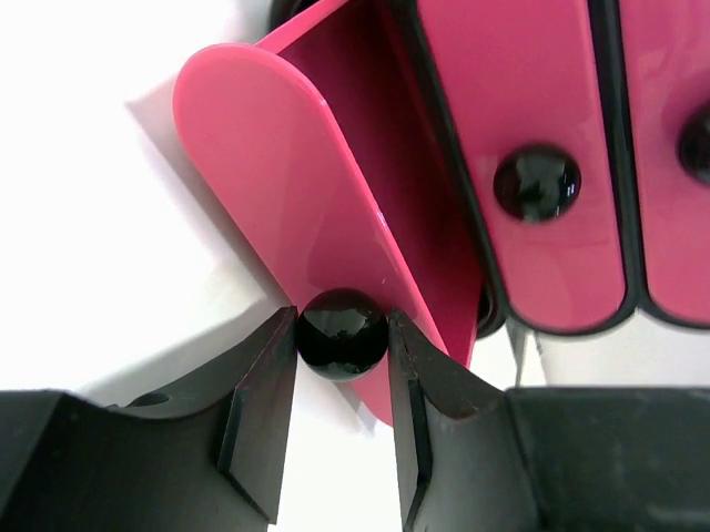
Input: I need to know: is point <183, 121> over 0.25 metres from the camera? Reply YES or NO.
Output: NO
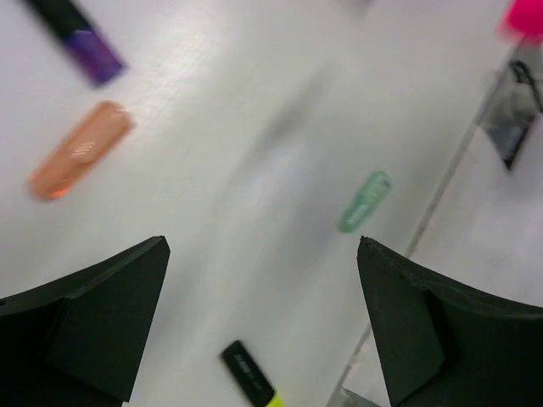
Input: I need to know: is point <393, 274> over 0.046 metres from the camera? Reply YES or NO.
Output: YES
